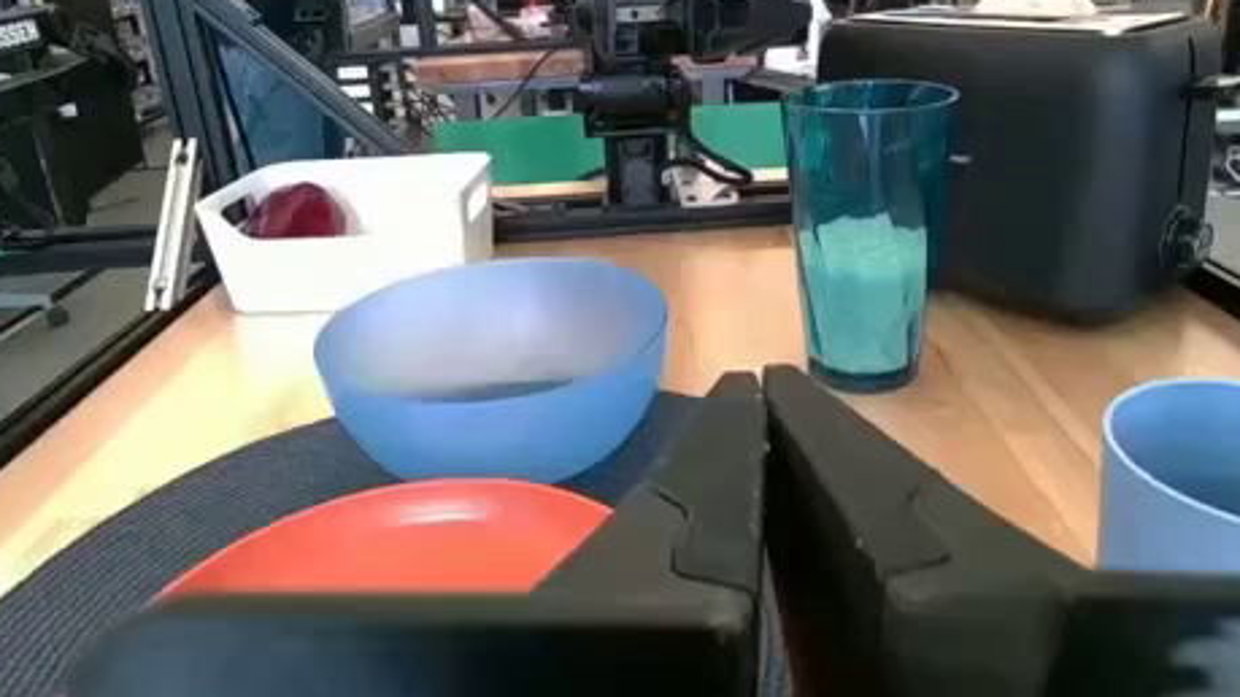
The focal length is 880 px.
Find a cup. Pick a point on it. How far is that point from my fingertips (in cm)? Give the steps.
Where the fingertips would meet: pixel (741, 420), depth ~ 10.9 cm
Cup: pixel (865, 128), depth ~ 41.7 cm
Forward = object depth - fingertip depth = 41.7 - 10.9 = 30.8 cm
Right of the fingertips ~ 8.9 cm
Down from the fingertips ~ -8.7 cm
Distance = sqrt(forward**2 + right**2 + down**2) = sqrt(30.8**2 + 8.9**2 + (-8.7)**2) = 33.2 cm
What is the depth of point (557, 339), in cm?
49.7
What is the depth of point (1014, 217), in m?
0.530
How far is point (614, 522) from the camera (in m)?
0.068
